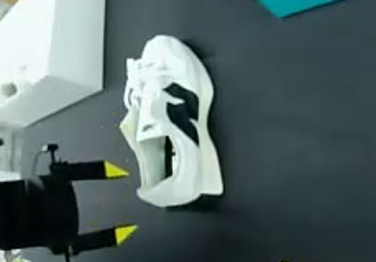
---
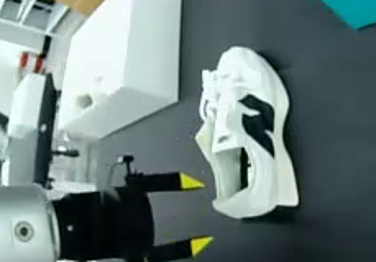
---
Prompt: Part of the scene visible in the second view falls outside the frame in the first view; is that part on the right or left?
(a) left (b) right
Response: a

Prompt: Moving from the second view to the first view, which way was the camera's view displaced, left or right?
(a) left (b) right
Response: b

